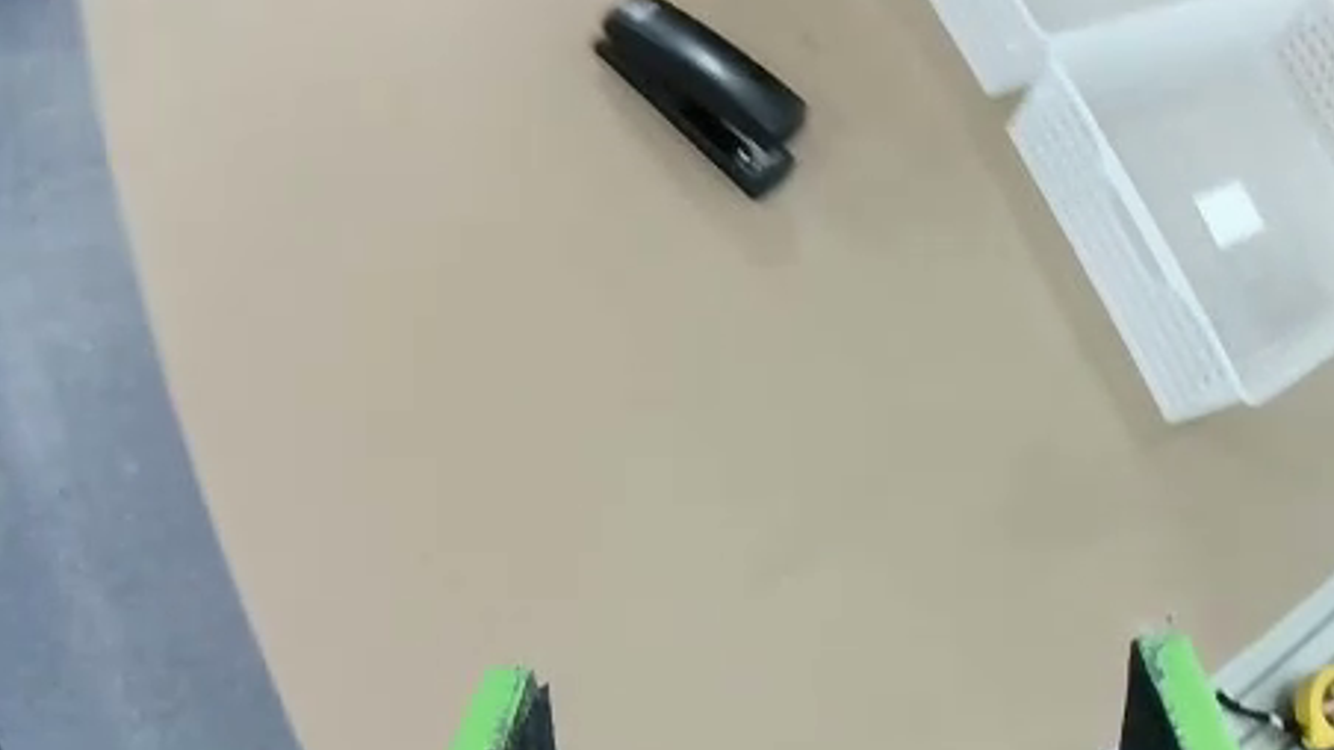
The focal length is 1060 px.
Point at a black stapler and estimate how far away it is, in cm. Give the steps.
Pixel: (700, 95)
Edges: (619, 3), (792, 163)
Span in pixels = sqrt((792 - 619)^2 + (163 - 3)^2) = 236 px
Actual span ≈ 11.9 cm
Distance from the camera = focal length * actual span / span in pixels = 1060 * 11.9 / 236 = 53.4 cm
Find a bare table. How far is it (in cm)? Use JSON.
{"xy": [565, 465], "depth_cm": 46.5}
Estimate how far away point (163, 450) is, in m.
1.234
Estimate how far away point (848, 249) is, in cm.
54.5
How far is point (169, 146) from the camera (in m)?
0.450
